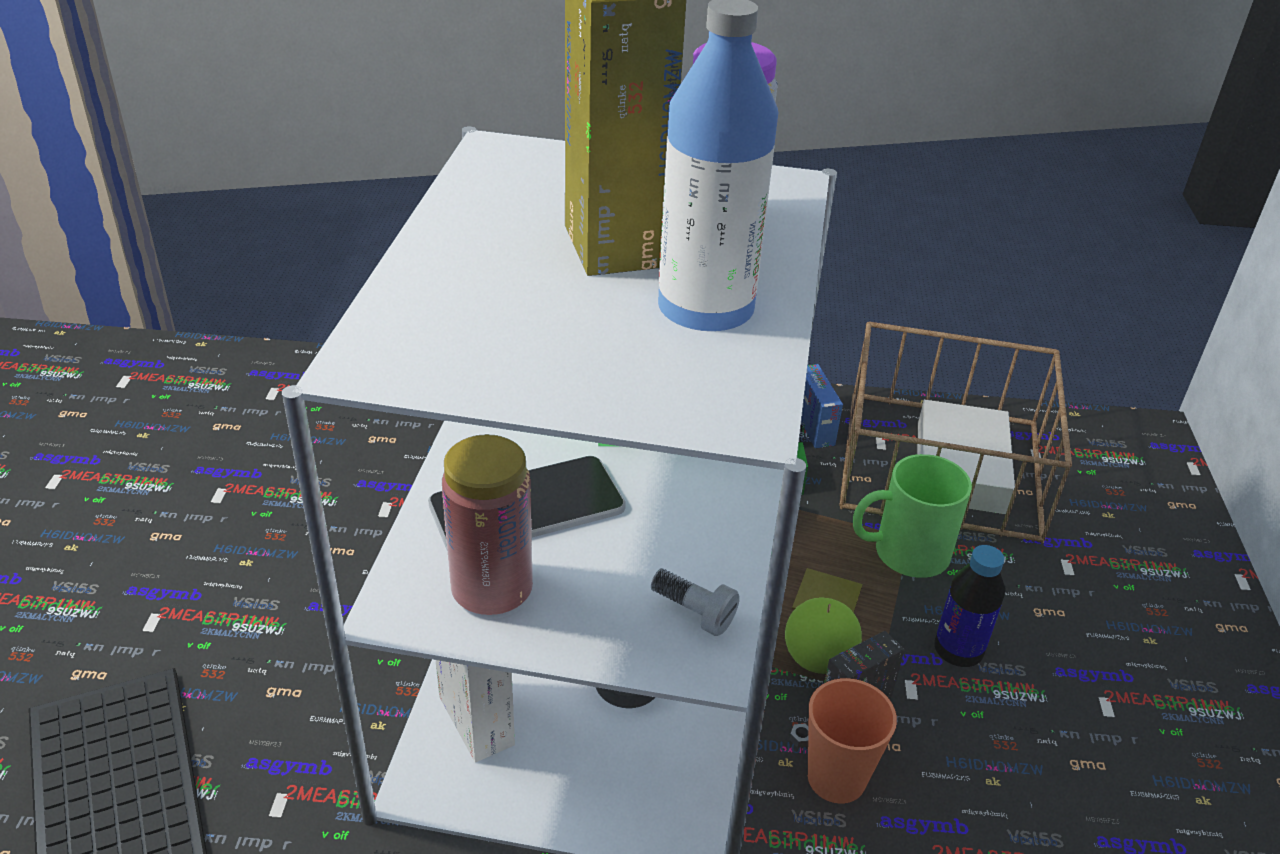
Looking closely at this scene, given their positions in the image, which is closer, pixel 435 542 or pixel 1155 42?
pixel 435 542

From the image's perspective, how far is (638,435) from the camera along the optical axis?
0.72 metres

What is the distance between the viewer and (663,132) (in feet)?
2.64

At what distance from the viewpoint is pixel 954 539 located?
1278 mm

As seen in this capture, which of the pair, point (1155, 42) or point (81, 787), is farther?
point (1155, 42)

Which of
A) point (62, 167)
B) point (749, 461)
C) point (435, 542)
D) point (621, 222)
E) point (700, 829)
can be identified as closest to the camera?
point (749, 461)

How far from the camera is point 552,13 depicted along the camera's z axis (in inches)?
133.58

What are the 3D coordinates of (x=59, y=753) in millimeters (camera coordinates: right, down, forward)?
(-519, 292, 1060)

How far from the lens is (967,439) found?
1.42m

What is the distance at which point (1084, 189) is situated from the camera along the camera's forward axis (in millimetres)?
3724

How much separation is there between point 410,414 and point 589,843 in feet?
1.56

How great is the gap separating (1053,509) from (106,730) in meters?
0.99

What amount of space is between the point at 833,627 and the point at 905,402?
18.49 inches

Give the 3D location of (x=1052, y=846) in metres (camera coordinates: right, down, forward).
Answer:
(0.364, 0.370, 1.047)

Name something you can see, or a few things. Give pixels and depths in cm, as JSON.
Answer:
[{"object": "cup", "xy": [848, 724], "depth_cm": 108.7}, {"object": "bottle", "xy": [971, 608], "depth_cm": 114.9}]

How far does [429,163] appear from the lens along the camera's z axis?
3.60 m

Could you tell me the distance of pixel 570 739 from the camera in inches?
43.59

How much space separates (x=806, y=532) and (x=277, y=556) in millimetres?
584
